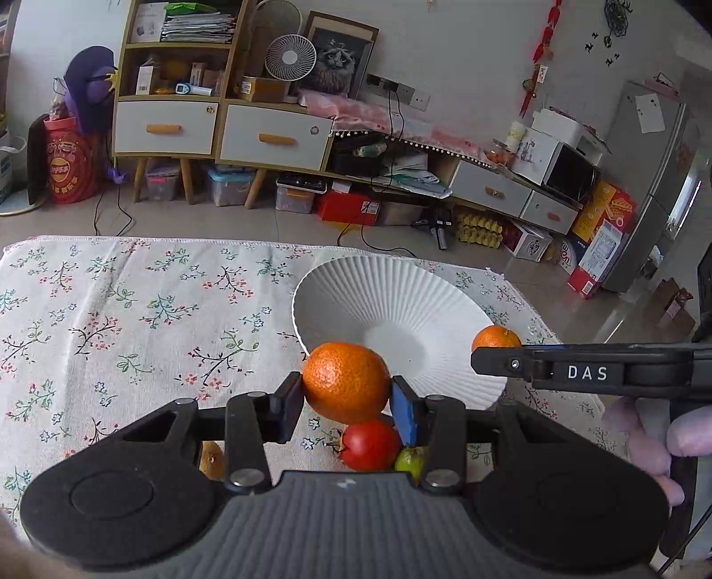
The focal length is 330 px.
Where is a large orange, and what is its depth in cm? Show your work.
Position in the image: (347, 378)
Opposite edges: (303, 383), (390, 383)
Size in the image = 390 - 303 = 87 px
Physical size ≈ 3.8 cm
Depth = focal length × physical size / size in the image = 330 × 3.8 / 87 = 14.4 cm
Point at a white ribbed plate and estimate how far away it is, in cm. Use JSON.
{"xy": [391, 306], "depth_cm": 35.4}
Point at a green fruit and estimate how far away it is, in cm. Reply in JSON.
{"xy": [411, 459], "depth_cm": 20.4}
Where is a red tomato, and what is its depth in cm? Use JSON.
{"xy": [372, 445], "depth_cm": 20.6}
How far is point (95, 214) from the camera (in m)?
0.892
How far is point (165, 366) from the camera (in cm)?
23.3
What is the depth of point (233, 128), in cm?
93.4
